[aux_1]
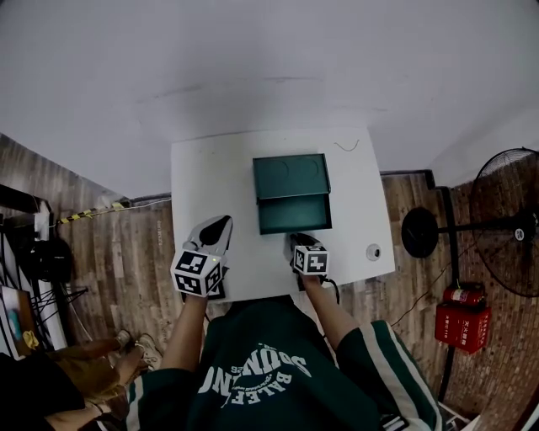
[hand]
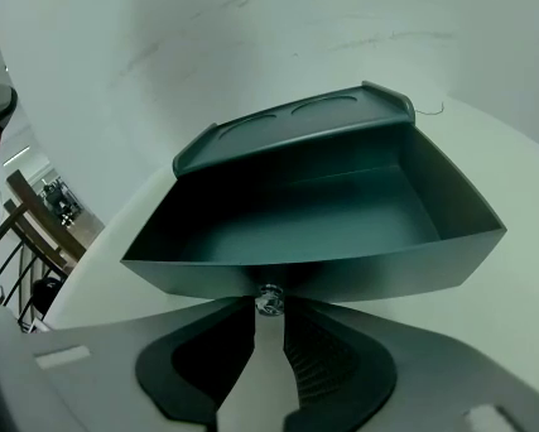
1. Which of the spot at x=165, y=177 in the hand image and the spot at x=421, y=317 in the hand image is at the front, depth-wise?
the spot at x=421, y=317 in the hand image
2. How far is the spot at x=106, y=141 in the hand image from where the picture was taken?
about 48.0 cm
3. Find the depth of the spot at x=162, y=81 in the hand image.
about 35.8 cm
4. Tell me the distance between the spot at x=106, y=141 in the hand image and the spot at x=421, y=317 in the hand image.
about 79.8 cm
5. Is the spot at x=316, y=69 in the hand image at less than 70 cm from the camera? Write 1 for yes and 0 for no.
1
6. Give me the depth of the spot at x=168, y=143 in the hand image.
about 47.2 cm
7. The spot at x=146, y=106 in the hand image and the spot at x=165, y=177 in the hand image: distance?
about 19.7 cm
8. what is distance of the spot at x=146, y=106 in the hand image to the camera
about 40.3 cm
